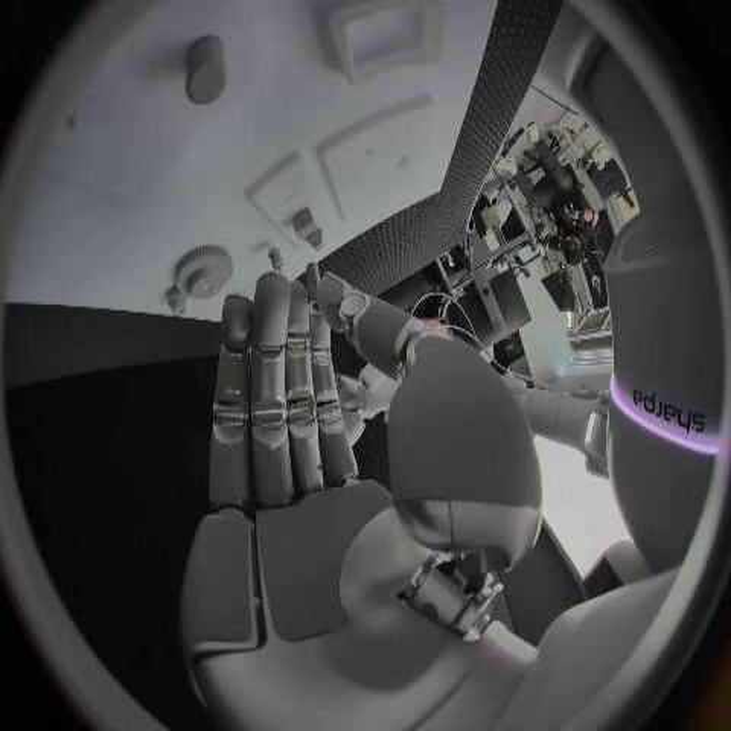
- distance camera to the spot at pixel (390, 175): 20 centimeters
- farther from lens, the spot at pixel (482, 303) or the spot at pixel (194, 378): The spot at pixel (482, 303)
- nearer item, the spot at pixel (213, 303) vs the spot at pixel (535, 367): The spot at pixel (213, 303)
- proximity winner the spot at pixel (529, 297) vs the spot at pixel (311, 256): The spot at pixel (311, 256)
